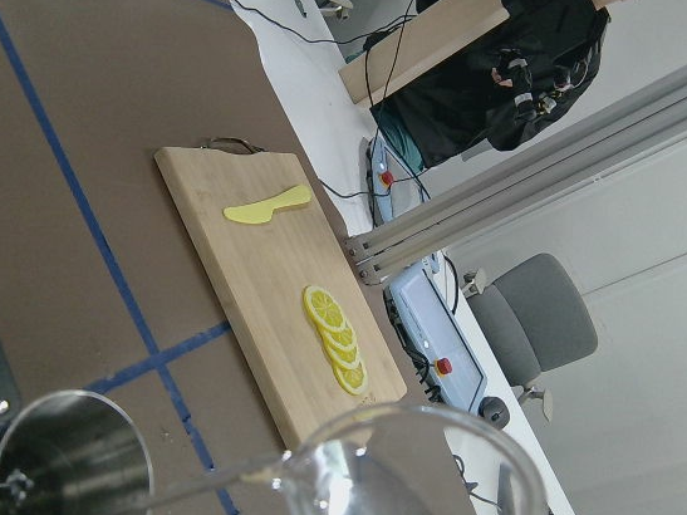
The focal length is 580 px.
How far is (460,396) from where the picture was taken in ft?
3.546

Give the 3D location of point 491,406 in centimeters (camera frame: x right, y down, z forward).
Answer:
(31.1, 31.2, 121.4)

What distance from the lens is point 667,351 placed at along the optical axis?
2420mm

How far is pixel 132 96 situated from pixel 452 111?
1206 millimetres

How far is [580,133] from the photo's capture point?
2.080 ft

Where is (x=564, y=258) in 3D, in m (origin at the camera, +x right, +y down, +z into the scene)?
(0.959, 0.003, 2.505)

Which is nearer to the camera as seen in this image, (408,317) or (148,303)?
(148,303)

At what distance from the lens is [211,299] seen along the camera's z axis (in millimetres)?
515

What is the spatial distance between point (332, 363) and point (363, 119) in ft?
3.039

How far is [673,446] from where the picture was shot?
2.475 m

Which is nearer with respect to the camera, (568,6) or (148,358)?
(148,358)

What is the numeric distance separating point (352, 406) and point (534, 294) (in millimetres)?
1760

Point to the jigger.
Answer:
(69, 489)

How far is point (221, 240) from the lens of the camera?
53.4cm

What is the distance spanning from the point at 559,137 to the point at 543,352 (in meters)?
1.765

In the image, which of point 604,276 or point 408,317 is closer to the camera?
point 408,317

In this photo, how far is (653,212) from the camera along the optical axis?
7.660 feet

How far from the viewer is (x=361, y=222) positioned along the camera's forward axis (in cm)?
111.7
